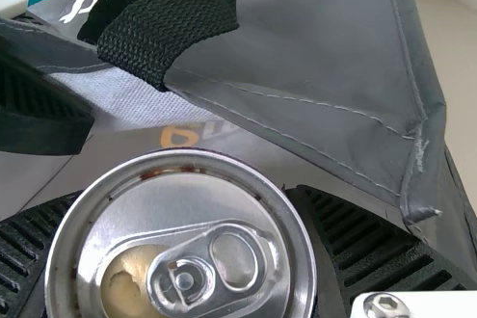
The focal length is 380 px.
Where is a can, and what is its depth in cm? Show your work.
Location: (180, 284)
Edge pixels: (45, 277), (314, 277)
Size in the image = 314 - 45 = 269 px
Physical size ≈ 5.5 cm
Depth = focal length * physical size / size in the image = 380 * 5.5 / 269 = 7.8 cm
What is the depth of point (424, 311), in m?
0.064
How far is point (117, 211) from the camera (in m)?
0.083
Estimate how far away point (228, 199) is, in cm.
8.3
